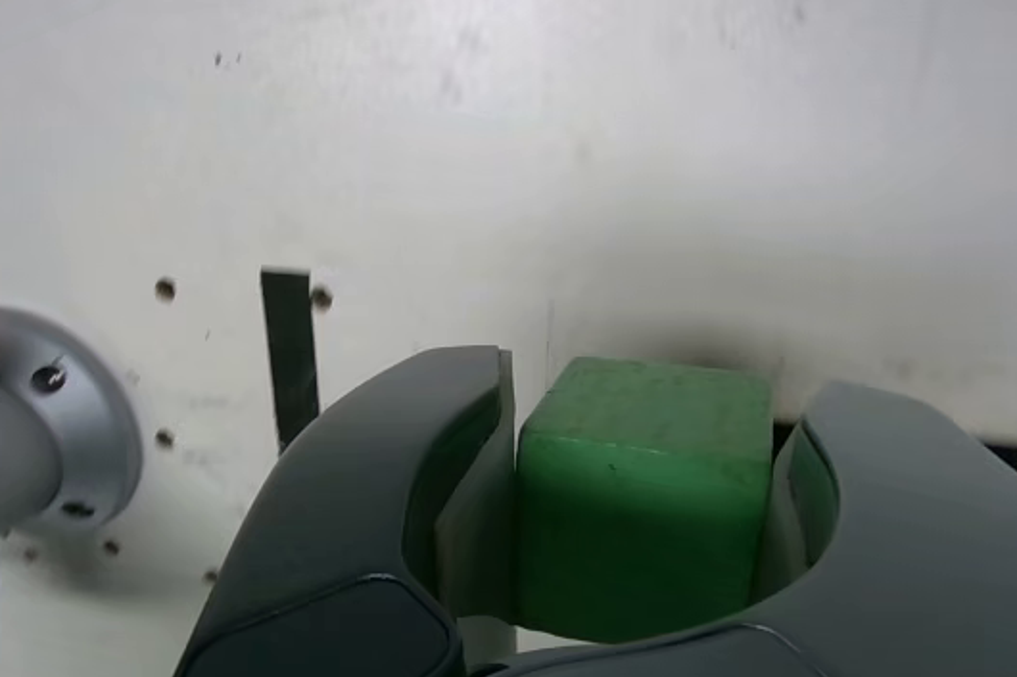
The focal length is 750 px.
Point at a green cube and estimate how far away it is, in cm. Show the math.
Location: (643, 457)
Edge pixels: (519, 495), (762, 511)
Size in the image = sqrt((762 - 519)^2 + (511 - 495)^2) = 244 px
True size: about 3.5 cm
Depth = focal length * true size / size in the image = 750 * 3.5 / 244 = 10.8 cm
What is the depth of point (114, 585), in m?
0.359
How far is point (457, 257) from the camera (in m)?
0.262
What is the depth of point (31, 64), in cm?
26.2
